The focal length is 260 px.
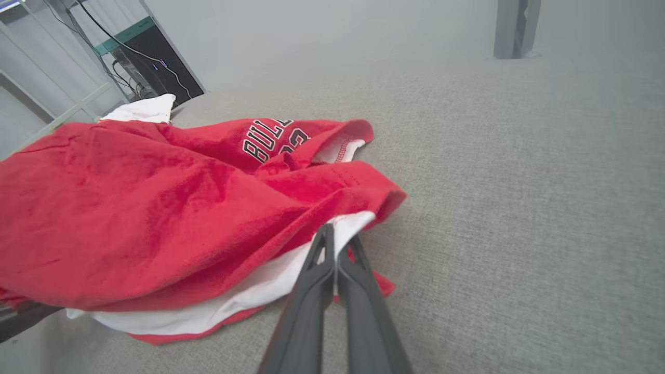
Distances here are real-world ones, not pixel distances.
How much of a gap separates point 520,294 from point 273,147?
0.180 metres

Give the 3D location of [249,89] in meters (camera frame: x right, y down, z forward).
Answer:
(-0.149, -0.176, 0.471)

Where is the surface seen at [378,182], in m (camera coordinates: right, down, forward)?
(0.026, -0.001, 0.138)

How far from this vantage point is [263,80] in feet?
2.665

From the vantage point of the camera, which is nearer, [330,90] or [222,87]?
[330,90]

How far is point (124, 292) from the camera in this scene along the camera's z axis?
12.2 centimetres

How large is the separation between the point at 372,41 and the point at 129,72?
140.8 centimetres

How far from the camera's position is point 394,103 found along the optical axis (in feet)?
0.874

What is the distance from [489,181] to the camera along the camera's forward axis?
158 mm

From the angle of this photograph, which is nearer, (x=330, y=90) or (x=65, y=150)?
(x=65, y=150)

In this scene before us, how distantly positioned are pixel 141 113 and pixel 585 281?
1.964 feet

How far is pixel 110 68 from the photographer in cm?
129.5

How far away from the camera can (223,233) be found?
130mm

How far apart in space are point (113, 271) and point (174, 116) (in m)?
0.434

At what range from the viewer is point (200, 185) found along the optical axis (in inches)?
6.09

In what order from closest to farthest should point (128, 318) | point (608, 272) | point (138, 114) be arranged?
point (608, 272)
point (128, 318)
point (138, 114)

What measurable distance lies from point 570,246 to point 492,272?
40 mm

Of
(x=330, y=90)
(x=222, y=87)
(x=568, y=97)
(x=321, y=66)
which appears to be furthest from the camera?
(x=222, y=87)

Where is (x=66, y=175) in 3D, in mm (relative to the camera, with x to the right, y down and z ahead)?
(-157, -5, 147)

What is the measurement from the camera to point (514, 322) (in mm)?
106

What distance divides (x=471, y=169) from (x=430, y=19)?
47.1 cm

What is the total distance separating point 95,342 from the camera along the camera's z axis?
0.579ft

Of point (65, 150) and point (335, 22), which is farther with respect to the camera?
point (335, 22)
